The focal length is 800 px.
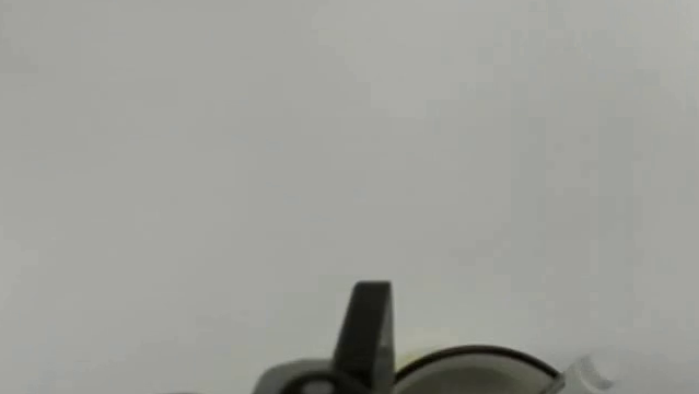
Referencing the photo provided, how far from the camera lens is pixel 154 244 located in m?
0.343

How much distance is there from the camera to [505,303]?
0.352 metres

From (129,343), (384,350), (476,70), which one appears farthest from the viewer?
(476,70)

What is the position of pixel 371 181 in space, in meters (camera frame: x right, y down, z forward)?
(0.010, -0.007, 0.353)

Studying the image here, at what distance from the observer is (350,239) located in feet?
1.147

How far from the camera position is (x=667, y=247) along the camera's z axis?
0.361 metres

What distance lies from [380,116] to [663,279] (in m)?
0.152

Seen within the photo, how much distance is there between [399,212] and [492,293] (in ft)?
0.180

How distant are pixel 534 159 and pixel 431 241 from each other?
0.061 meters

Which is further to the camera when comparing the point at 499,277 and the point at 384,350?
the point at 499,277

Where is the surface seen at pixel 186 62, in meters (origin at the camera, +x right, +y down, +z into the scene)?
(-0.067, -0.056, 0.353)

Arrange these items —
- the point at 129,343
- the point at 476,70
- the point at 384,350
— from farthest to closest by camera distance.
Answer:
1. the point at 476,70
2. the point at 129,343
3. the point at 384,350

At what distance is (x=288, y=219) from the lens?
0.349 metres

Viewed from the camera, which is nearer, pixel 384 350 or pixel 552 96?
pixel 384 350

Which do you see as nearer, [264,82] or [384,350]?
[384,350]

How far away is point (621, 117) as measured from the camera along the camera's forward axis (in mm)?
366

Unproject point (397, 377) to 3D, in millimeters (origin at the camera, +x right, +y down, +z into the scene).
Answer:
(16, 60, 265)

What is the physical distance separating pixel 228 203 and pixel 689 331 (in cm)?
21.7

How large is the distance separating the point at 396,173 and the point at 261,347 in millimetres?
94

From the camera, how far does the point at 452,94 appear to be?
36.1 centimetres

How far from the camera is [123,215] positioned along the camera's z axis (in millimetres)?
344

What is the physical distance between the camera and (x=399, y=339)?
34.6 cm

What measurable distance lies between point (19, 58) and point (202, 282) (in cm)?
11.6
